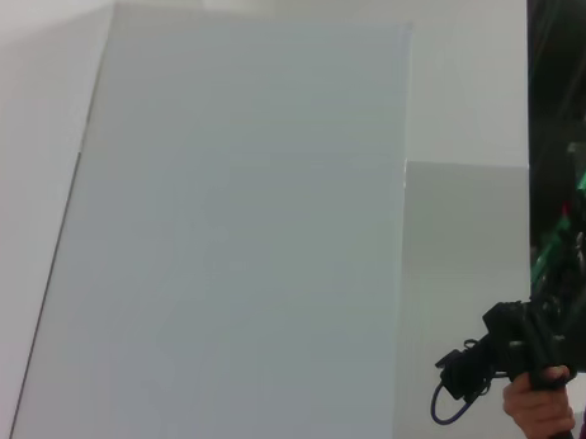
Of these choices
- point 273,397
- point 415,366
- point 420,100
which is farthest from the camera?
point 420,100

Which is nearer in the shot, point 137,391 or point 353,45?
point 137,391

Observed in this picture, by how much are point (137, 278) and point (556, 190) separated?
4.556 m

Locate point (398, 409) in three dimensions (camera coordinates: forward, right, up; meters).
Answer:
(1.719, 0.237, -0.426)

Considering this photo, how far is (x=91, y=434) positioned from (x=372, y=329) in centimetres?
31.0

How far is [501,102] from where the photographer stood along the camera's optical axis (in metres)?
2.027

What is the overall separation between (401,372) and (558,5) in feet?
8.770

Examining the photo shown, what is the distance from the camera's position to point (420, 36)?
213.2 centimetres

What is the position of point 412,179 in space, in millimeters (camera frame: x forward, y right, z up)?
(1949, 302, 101)

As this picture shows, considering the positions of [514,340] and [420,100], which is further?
[420,100]

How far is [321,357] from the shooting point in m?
0.812

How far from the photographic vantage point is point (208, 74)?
0.967m

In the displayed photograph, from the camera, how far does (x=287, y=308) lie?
2.743 feet

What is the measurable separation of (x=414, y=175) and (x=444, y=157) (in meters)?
0.093

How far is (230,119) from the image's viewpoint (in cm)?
93.9

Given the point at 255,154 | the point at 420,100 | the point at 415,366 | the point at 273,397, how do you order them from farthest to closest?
1. the point at 420,100
2. the point at 415,366
3. the point at 255,154
4. the point at 273,397

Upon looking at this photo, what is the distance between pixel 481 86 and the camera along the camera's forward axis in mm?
2050

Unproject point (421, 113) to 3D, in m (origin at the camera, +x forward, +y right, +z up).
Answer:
(2.028, 0.336, 0.277)

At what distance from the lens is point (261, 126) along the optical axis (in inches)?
36.74

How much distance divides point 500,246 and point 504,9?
709 millimetres

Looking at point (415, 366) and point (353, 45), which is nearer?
point (353, 45)

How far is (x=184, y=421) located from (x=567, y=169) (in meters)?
4.556

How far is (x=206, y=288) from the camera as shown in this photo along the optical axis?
851 millimetres
